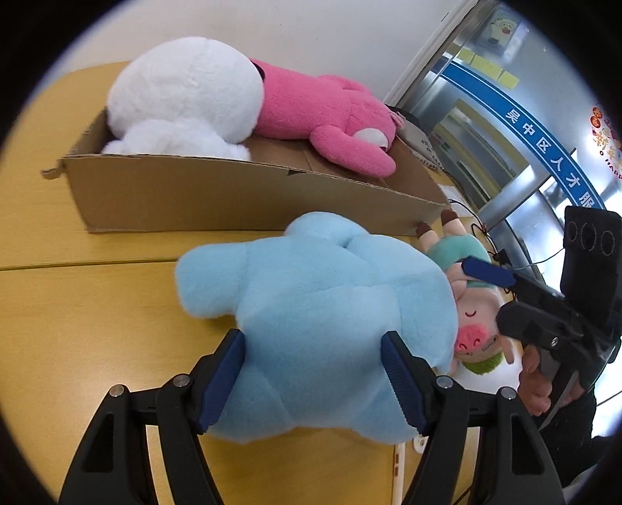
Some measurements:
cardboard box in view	True
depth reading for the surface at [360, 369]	106 mm
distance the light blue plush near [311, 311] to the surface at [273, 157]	235 mm
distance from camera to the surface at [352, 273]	124 mm
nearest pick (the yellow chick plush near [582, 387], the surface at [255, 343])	No yellow chick plush in view
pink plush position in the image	[331, 113]
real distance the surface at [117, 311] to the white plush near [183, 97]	163 mm
